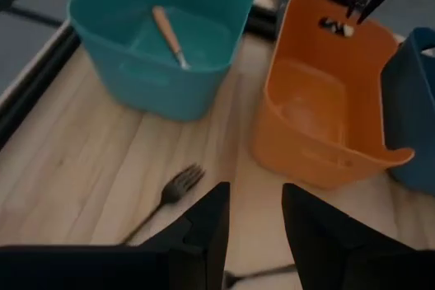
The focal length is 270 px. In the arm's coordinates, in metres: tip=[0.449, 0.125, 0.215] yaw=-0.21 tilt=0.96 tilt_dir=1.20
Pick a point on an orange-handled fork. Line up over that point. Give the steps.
Orange-handled fork: pixel (169, 36)
Going straight down, the gripper lands at: (203, 280)
Gap right in the picture ~ -0.085 m
Gap up in the picture ~ 0.364 m
Picture right, in the arm's axes = (cos(yaw), sin(yaw)) = (cos(-0.21), sin(-0.21)) = (0.978, -0.208)
Picture up, in the arm's axes = (-sin(yaw), cos(yaw)) = (0.208, 0.978)
Move = gap right * picture right + gap up * picture up = -0.085 * (0.978, -0.208) + 0.364 * (0.208, 0.978) = (-0.007, 0.374) m
New position = tip + move = (0.449, 0.125) + (-0.007, 0.374) = (0.442, 0.499) m
Distance to move = sqrt((-0.007)**2 + 0.374**2) = 0.374 m
Lined up already (within 0.02 m)? 0.374 >= 0.02, so no
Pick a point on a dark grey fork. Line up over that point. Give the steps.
Dark grey fork: pixel (169, 192)
Going straight down, the gripper lands at: (203, 280)
Gap right in the picture ~ -0.048 m
Gap up in the picture ~ 0.091 m
Picture right, in the arm's axes = (cos(yaw), sin(yaw)) = (cos(-0.21), sin(-0.21)) = (0.978, -0.208)
Picture up, in the arm's axes = (-sin(yaw), cos(yaw)) = (0.208, 0.978)
Move = gap right * picture right + gap up * picture up = -0.048 * (0.978, -0.208) + 0.091 * (0.208, 0.978) = (-0.028, 0.099) m
New position = tip + move = (0.449, 0.125) + (-0.028, 0.099) = (0.421, 0.224) m
Distance to move = sqrt((-0.028)**2 + 0.099**2) = 0.103 m
Lined up already (within 0.02 m)? 0.103 >= 0.02, so no
